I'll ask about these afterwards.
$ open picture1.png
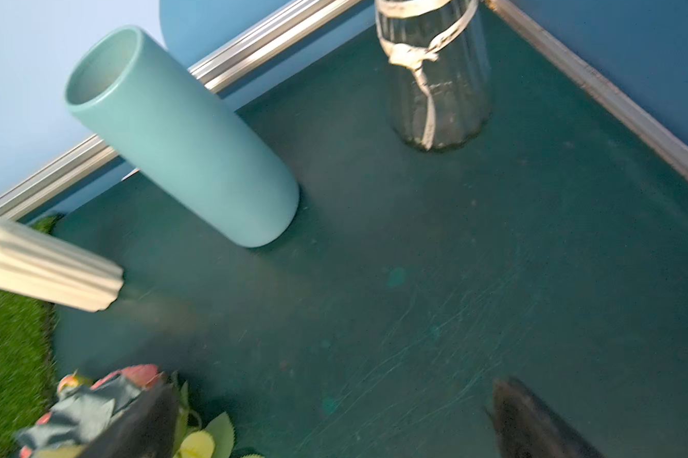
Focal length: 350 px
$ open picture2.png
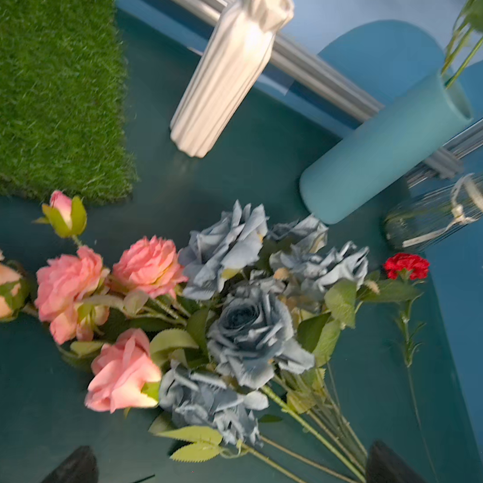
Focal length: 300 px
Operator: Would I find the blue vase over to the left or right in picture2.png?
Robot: right
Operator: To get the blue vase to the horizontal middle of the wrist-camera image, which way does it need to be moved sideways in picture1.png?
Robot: right
